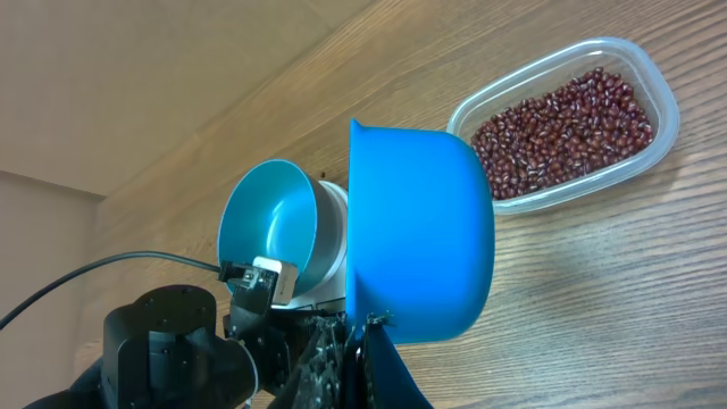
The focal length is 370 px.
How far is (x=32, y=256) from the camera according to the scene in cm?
87.6

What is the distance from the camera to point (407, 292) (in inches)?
3.54

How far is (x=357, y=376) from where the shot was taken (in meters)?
0.07

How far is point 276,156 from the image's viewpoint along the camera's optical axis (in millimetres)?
594

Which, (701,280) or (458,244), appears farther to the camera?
(701,280)

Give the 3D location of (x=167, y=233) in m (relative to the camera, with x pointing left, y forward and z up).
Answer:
(0.390, 0.742, -0.062)

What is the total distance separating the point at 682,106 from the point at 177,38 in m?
0.63

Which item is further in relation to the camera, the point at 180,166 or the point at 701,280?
the point at 180,166

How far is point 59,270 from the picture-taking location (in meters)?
0.91

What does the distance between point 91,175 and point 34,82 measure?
0.33 m

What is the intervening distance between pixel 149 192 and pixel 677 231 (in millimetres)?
913

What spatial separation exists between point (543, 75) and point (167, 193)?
741 millimetres

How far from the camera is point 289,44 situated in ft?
1.97

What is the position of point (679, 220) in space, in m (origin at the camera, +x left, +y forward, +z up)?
(-0.248, 0.283, -0.014)

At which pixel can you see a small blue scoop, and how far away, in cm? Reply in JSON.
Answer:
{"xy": [420, 227], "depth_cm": 9.1}

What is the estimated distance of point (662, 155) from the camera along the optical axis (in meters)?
0.25

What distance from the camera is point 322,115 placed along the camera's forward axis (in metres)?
0.55

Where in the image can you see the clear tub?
(563, 119)
